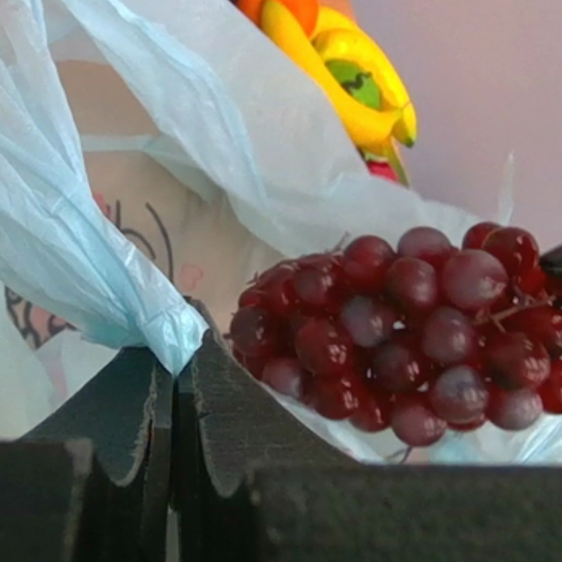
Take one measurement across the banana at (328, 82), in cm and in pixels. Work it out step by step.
Actual size ≈ 15.5 cm
Edges: (261, 23), (391, 138)
Size in the image = √((391 - 261)² + (138 - 23)²) = 174 px
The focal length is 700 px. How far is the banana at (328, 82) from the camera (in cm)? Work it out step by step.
Distance = focal length · actual size / size in the image = 700 · 15.5 / 174 = 62.4 cm
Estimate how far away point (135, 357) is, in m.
0.109
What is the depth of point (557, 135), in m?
0.803
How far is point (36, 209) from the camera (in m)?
0.124
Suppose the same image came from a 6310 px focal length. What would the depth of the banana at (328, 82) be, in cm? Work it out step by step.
Distance = focal length · actual size / size in the image = 6310 · 15.5 / 174 = 562.1 cm
